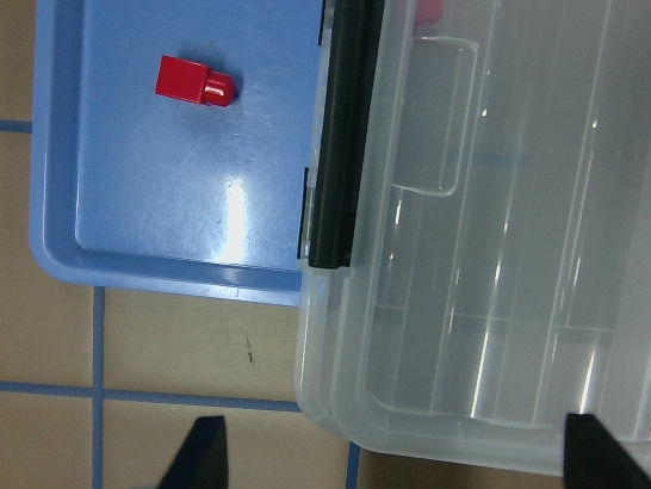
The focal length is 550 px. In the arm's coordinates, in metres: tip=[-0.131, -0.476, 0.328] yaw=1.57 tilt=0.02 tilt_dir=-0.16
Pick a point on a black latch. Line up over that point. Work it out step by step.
Black latch: pixel (342, 100)
Where the gripper would land: (371, 239)
Offset right in the image: about -0.019 m
Offset up in the image: about 0.105 m
Image right, in the arm's axes = (cos(yaw), sin(yaw)) = (cos(1.57), sin(1.57)) = (0.001, 1.000)
Image up, in the arm's axes = (-sin(yaw), cos(yaw)) = (-1.000, 0.001)
Move = offset right * image right + offset up * image up = -0.019 * (0.001, 1.000) + 0.105 * (-1.000, 0.001) = (-0.105, -0.019) m
Goal = tip + move = (-0.131, -0.476) + (-0.105, -0.019) = (-0.236, -0.495) m
Length of the move = sqrt((-0.105)^2 + (-0.019)^2) = 0.107 m
Already lined up (within 0.02 m)? 0.107 >= 0.02, so no
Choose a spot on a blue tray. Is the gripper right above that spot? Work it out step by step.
Blue tray: pixel (140, 202)
Where the gripper would land: (371, 239)
Offset right in the image: about -0.201 m
Offset up in the image: about 0.035 m
Image right, in the arm's axes = (cos(yaw), sin(yaw)) = (cos(1.57), sin(1.57)) = (0.001, 1.000)
Image up, in the arm's axes = (-sin(yaw), cos(yaw)) = (-1.000, 0.001)
Move = offset right * image right + offset up * image up = -0.201 * (0.001, 1.000) + 0.035 * (-1.000, 0.001) = (-0.035, -0.201) m
Goal = tip + move = (-0.131, -0.476) + (-0.035, -0.201) = (-0.166, -0.677) m
Length of the move = sqrt((-0.035)^2 + (-0.201)^2) = 0.204 m
Lined up (within 0.02 m)? 0.204 >= 0.02, so no
